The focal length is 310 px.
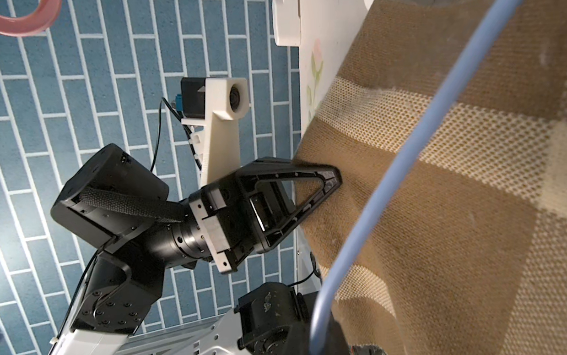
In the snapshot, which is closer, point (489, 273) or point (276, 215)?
point (489, 273)

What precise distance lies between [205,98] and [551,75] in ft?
0.620

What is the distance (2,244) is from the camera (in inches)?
24.43

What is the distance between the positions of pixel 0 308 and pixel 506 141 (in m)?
0.875

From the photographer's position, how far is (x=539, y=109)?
0.090 meters

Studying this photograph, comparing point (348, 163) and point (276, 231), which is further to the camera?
point (276, 231)

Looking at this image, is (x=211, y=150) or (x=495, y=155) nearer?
(x=495, y=155)

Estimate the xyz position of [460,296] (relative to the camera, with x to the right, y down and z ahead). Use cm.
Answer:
(7.7, 4.8, 13.2)

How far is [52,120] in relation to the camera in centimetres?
57.1

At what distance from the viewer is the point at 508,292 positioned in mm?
112

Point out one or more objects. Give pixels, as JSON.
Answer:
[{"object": "blue hanger", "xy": [421, 139]}]

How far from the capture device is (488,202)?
0.112 meters

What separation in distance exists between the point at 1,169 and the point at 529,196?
74.4 centimetres

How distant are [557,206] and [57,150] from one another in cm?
70.1

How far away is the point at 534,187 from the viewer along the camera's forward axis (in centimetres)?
9.6

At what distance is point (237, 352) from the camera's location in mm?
409

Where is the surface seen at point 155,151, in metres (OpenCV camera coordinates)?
(-0.247, -0.049, 0.625)

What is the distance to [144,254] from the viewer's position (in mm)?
285
